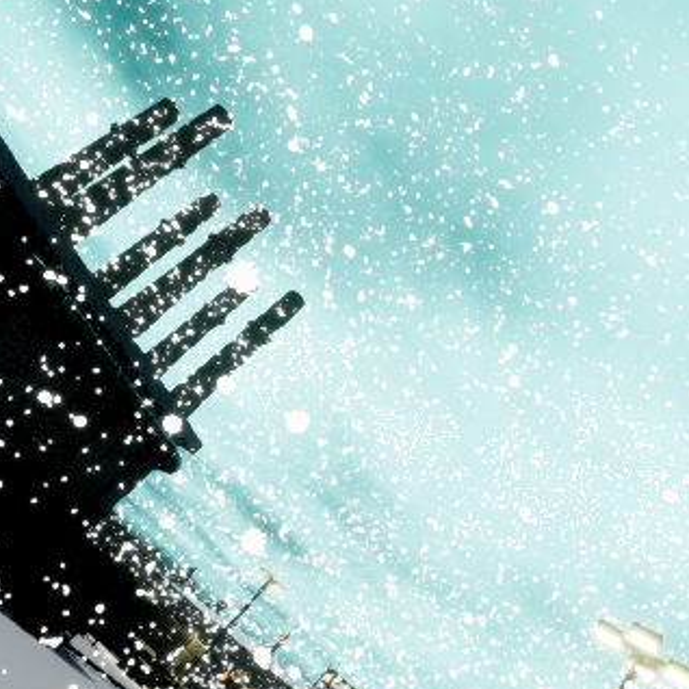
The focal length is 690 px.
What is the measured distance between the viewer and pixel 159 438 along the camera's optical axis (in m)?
32.8

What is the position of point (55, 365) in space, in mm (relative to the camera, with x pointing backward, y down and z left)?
(-29967, 1106, 12341)

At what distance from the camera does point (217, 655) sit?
77.0 m

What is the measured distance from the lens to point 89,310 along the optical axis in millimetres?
29976

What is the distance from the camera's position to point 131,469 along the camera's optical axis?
3378 cm

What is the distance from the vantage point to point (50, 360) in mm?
29784

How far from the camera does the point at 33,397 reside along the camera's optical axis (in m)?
29.8

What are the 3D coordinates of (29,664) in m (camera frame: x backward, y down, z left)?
(-19.01, 9.15, 8.92)

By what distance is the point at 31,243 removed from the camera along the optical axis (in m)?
27.9

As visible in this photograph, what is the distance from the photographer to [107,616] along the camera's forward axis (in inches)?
1035

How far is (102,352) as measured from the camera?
29.5m
